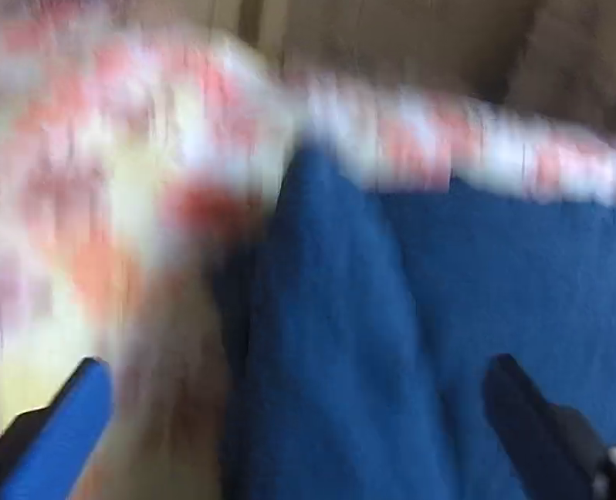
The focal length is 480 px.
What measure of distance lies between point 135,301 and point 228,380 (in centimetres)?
7.2

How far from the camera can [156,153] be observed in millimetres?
352

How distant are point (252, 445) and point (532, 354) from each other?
14.7cm

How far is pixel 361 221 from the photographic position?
0.260m

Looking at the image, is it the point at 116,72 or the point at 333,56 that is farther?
the point at 333,56

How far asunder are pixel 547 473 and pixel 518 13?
1.442m

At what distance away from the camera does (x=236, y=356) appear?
0.247 m

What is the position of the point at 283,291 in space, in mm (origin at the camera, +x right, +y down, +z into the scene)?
(-11, 19, 220)

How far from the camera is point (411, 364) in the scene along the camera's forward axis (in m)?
0.204

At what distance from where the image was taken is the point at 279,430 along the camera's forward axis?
0.173 m

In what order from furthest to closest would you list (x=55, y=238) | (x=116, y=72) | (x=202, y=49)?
(x=202, y=49)
(x=116, y=72)
(x=55, y=238)

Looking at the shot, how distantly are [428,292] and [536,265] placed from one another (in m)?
0.080

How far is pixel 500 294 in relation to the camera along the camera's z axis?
9.74 inches

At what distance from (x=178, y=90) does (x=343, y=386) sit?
35.3 centimetres

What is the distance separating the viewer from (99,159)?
30.4 cm

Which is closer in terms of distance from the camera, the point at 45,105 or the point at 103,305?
the point at 103,305

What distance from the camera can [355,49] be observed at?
1235 millimetres

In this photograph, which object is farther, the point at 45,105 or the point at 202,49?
the point at 202,49

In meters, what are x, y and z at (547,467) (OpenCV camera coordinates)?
(0.048, 0.044, 0.080)

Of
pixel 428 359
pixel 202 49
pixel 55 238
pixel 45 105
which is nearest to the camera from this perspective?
pixel 428 359

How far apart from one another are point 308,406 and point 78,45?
426mm

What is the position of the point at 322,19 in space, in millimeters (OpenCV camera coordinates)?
(41, -616, 1175)

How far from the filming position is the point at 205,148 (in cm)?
40.2
